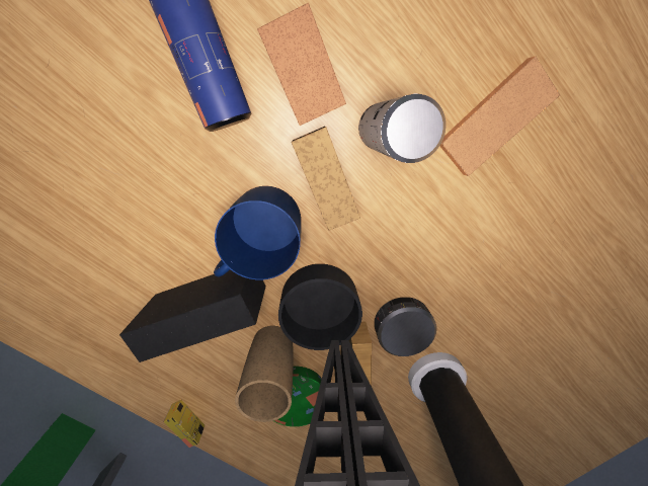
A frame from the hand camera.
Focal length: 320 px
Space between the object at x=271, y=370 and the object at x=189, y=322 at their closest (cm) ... 5.9
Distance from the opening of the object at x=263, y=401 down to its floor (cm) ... 10.8
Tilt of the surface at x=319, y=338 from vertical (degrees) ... 1
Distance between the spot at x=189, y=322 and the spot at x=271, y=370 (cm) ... 11.3
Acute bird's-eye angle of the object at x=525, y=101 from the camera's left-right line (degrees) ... 45
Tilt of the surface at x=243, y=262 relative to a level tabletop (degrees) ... 90
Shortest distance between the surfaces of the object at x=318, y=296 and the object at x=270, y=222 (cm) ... 3.8
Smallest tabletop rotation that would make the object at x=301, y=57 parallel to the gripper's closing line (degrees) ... 66
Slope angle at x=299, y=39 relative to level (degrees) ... 0
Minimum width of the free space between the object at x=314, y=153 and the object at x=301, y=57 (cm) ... 1.1
